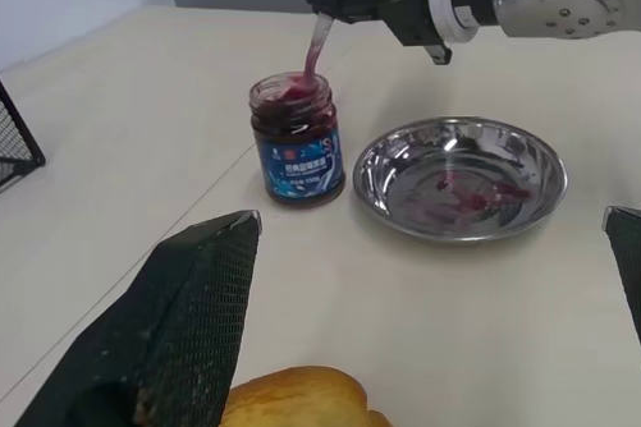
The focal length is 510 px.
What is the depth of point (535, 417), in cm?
21.9
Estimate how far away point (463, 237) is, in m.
0.287
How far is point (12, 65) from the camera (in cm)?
59.3
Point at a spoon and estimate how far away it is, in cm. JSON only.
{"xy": [316, 42], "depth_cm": 34.7}
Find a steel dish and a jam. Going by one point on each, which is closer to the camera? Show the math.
Steel dish: at (459, 177), depth ≈ 36.0 cm
Jam: at (292, 93), depth ≈ 31.3 cm
Depths: 31.3 < 36.0
Answer: jam
